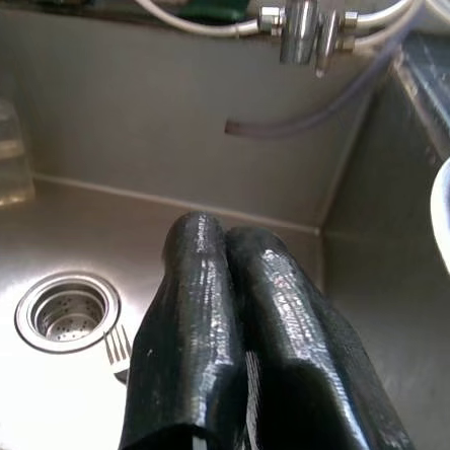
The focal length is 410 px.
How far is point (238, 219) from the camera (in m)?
0.524
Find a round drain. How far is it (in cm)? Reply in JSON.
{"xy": [67, 311], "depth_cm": 43.4}
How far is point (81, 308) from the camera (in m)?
0.436
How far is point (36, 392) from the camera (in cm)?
36.0
